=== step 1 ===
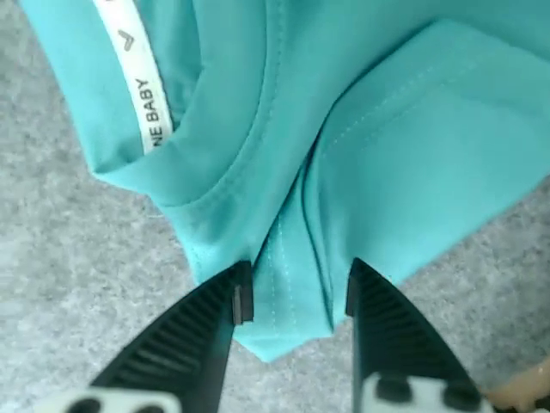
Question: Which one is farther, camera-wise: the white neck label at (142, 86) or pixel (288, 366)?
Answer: That would be pixel (288, 366).

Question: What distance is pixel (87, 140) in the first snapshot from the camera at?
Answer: Estimated at 120mm.

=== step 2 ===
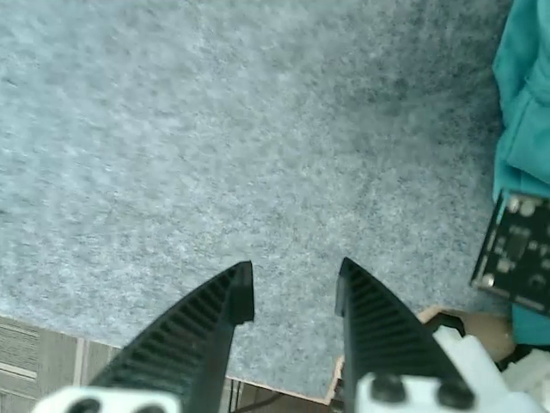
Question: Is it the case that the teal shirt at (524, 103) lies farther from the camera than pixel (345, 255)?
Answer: no

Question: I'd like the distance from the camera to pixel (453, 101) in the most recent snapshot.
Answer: About 197mm.

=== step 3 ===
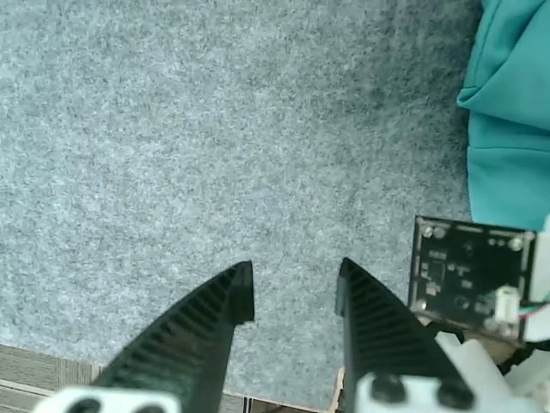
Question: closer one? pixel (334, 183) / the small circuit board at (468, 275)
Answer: The small circuit board at (468, 275) is closer to the camera.

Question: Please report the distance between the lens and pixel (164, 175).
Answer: Approximately 223mm.

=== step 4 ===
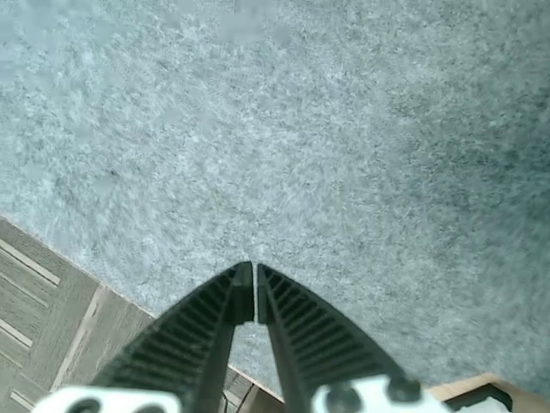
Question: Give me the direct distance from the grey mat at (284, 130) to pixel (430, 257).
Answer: I'd say 116mm.

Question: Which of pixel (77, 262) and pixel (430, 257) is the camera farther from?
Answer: It would be pixel (77, 262).

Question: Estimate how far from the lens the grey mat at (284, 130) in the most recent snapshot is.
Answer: 241mm, roughly.

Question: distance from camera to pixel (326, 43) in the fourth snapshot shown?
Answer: The camera is 229mm from pixel (326, 43) in the fourth snapshot shown.

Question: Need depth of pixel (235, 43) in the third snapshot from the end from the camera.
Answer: 201mm from the camera.

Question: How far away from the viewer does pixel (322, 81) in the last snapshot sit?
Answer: 232mm from the camera.

